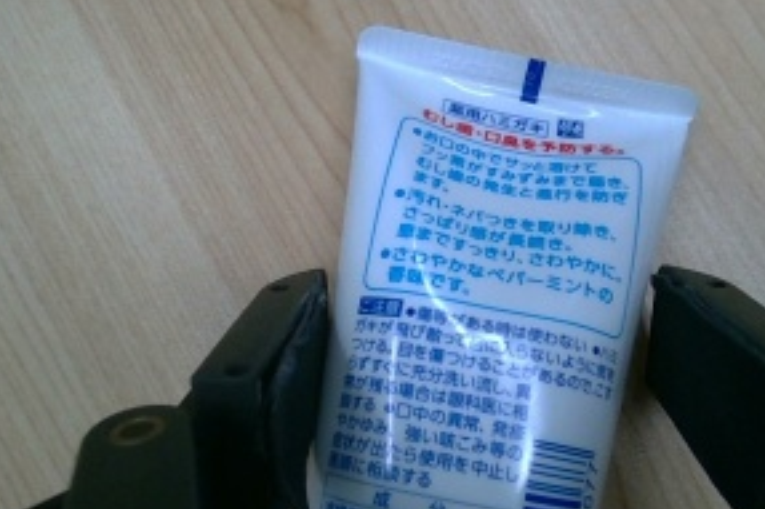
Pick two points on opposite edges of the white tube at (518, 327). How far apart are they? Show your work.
True size ≈ 4.2 cm
Endpoints: (335, 305), (631, 341)
Apparent size = √((631 − 335)² + (341 − 305)²) = 298 px
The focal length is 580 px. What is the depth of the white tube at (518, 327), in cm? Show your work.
Distance = focal length × true size ÷ apparent size = 580 × 4.2 ÷ 298 = 8.2 cm
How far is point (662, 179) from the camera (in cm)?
9.0
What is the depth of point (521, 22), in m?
0.11
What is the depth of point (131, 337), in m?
0.11
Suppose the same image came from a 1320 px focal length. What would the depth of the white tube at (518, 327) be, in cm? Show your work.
Distance = focal length × true size ÷ apparent size = 1320 × 4.2 ÷ 298 = 18.6 cm
